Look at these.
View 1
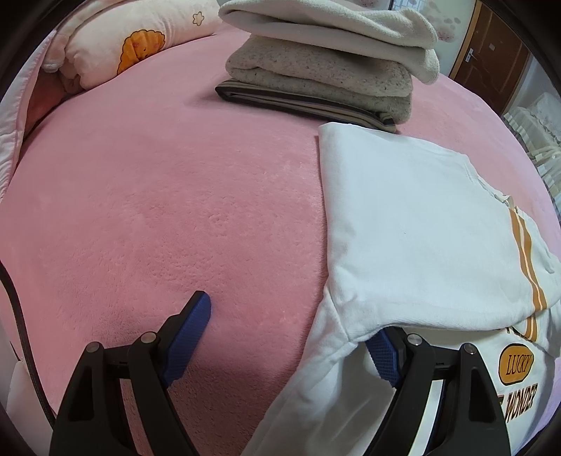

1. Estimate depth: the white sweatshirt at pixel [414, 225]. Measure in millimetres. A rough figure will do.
132
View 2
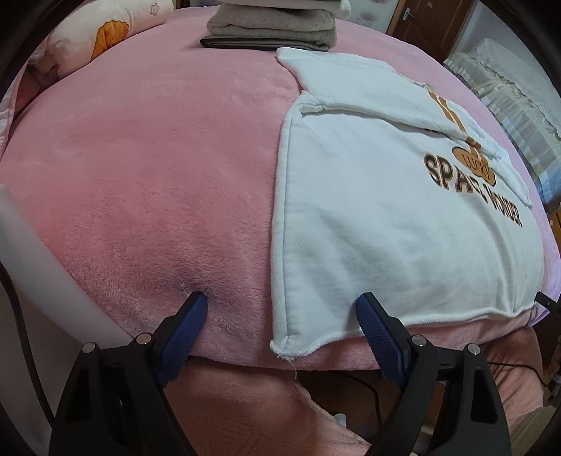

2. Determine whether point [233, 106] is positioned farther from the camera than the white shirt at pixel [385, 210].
yep
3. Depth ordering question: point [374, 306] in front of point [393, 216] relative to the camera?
yep
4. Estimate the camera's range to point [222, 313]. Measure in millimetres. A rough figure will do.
95
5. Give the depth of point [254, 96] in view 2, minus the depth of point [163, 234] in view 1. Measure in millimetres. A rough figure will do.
39
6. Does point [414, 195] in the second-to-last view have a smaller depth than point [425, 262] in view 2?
nope
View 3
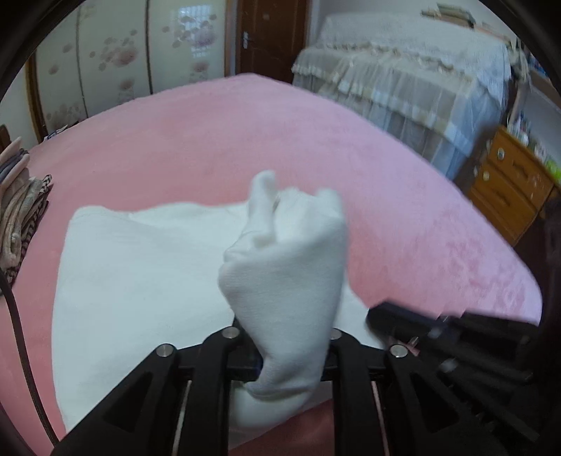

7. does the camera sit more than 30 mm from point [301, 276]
yep
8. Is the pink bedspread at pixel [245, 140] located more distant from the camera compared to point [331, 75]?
nope
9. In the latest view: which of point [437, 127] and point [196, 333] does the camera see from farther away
point [437, 127]
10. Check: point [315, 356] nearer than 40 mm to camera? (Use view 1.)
nope
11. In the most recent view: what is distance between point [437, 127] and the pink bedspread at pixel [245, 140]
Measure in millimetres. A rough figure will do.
828
